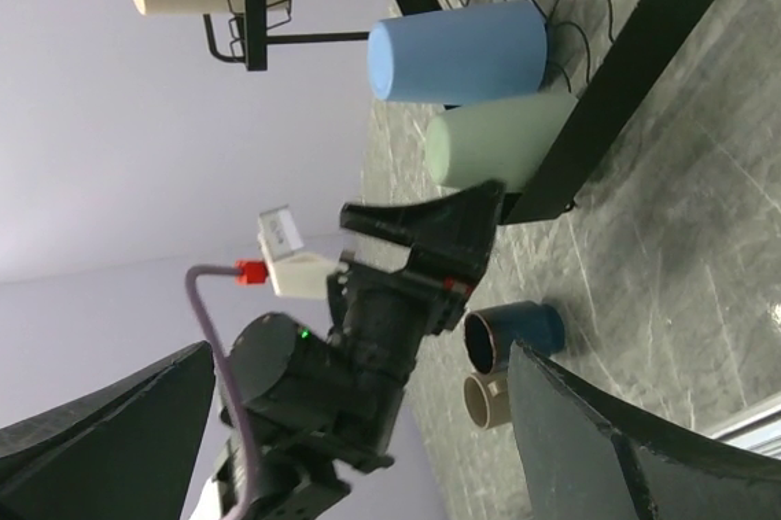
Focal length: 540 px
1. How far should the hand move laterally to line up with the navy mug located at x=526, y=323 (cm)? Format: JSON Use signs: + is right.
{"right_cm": 14.2}
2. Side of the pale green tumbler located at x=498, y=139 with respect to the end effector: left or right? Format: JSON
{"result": "right"}
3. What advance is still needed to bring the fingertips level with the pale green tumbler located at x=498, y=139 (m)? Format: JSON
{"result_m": 0.251}
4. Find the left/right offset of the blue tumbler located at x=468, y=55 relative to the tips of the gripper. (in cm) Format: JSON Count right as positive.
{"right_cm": 7.3}
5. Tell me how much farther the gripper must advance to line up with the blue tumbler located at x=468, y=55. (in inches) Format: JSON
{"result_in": 12.8}
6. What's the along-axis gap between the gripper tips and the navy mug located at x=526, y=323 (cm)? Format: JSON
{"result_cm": 21.9}
